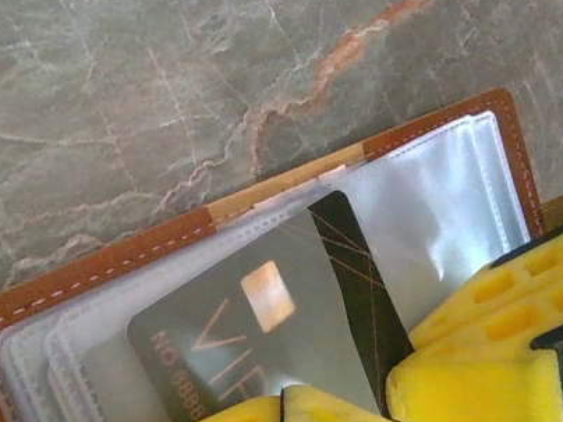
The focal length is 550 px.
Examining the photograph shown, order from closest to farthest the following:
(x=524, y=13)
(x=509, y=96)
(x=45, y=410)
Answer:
(x=45, y=410) < (x=509, y=96) < (x=524, y=13)

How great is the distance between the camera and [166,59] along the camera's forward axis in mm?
104

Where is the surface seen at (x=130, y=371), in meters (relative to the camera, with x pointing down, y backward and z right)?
(0.025, -0.087, -0.024)

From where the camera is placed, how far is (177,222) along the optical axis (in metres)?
0.100

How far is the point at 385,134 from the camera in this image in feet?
0.432

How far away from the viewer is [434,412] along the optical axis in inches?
4.28

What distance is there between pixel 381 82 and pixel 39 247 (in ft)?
0.299

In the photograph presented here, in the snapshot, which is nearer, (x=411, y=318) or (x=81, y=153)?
(x=81, y=153)

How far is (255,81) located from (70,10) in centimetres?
3.9

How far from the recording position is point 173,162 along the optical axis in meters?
0.103

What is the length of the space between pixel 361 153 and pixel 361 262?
26 mm

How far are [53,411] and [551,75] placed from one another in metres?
0.189

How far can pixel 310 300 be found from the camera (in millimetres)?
107

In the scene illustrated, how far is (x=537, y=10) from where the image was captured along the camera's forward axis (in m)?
0.192

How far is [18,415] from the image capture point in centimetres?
7.8

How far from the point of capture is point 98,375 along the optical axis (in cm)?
8.4

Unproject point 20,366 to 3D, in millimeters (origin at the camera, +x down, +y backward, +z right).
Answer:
(23, -79, -38)

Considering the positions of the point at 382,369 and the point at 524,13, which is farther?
the point at 524,13

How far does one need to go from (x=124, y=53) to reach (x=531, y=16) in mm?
152

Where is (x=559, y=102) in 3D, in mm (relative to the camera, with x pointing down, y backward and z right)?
(-39, -196, 100)

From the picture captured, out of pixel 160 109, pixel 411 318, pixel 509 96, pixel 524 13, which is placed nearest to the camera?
pixel 160 109

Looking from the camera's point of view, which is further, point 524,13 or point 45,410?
point 524,13

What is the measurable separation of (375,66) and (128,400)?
0.320 feet
